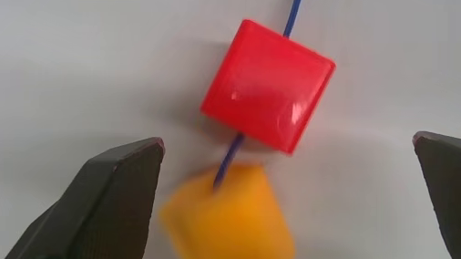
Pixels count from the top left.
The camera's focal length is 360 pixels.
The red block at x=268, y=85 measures 1.1 in across.
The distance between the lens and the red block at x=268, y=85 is 3.8 in.
